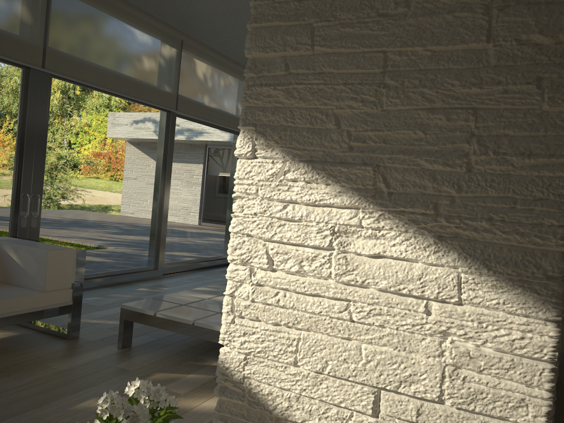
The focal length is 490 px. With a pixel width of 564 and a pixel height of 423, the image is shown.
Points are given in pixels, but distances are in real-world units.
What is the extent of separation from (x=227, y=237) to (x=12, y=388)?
515 cm

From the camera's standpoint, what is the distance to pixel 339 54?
1048 millimetres

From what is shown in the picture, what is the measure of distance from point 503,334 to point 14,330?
3616mm

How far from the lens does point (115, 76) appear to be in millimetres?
5143

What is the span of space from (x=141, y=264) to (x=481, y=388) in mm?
5353

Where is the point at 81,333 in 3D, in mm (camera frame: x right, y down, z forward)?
(-1485, 949, 3613)

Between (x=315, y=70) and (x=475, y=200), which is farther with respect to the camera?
(x=315, y=70)

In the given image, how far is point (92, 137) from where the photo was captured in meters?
5.03

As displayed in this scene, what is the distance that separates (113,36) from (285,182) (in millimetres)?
4667

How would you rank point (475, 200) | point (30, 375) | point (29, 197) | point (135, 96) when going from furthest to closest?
point (135, 96)
point (29, 197)
point (30, 375)
point (475, 200)

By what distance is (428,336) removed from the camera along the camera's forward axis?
0.95 metres

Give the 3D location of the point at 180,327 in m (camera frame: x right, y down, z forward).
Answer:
(-0.65, 0.79, 3.13)

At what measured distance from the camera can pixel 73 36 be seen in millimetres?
4631

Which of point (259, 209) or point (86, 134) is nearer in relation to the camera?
point (259, 209)

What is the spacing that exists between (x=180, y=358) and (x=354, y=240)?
2573 millimetres

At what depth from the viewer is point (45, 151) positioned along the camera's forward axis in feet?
14.9

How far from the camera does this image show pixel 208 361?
327 cm

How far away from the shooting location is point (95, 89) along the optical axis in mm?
4987

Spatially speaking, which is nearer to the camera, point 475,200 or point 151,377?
point 475,200

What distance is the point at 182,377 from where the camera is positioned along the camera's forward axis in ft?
9.67

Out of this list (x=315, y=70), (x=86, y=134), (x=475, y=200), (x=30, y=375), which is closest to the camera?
(x=475, y=200)

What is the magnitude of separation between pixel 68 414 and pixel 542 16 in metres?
2.49

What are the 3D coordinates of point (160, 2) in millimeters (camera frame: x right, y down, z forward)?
(-1273, -2116, 5097)
